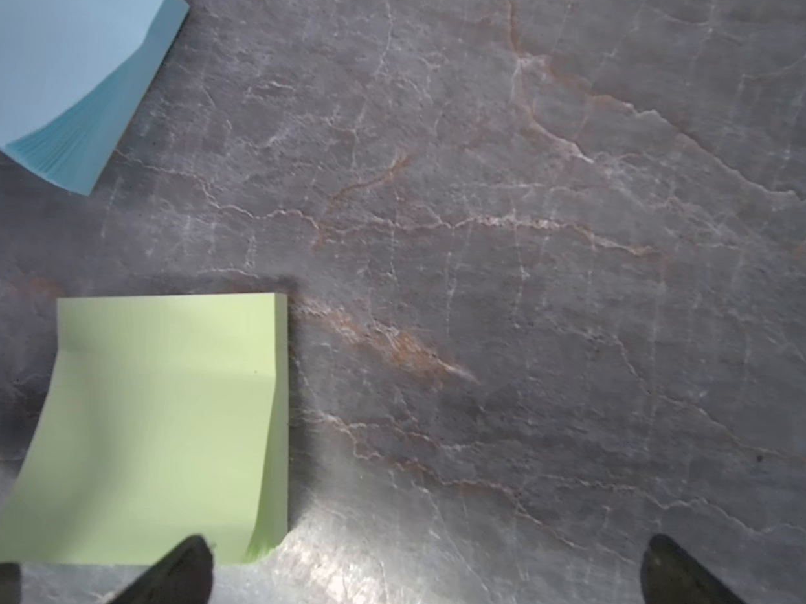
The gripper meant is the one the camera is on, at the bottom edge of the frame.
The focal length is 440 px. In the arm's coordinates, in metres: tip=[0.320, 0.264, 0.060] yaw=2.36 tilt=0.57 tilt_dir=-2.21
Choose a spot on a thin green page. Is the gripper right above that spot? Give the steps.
Thin green page: pixel (157, 458)
Where the gripper would land: (437, 500)
Offset right in the picture ≈ -0.089 m
Offset up in the picture ≈ 0.012 m
Picture right, in the arm's axes = (cos(yaw), sin(yaw)) = (cos(2.36), sin(2.36)) = (-0.710, 0.704)
Picture up, in the arm's axes = (-sin(yaw), cos(yaw)) = (-0.704, -0.710)
Move = offset right × picture right + offset up × picture up = -0.089 × (-0.710, 0.704) + 0.012 × (-0.704, -0.710) = (0.055, -0.071) m
New position = tip + move = (0.320, 0.264) + (0.055, -0.071) = (0.375, 0.193) m
Distance to move = √(0.055² + (-0.071)²) = 0.090 m
Lined up (within 0.02 m)? 0.090 ≥ 0.02, so no
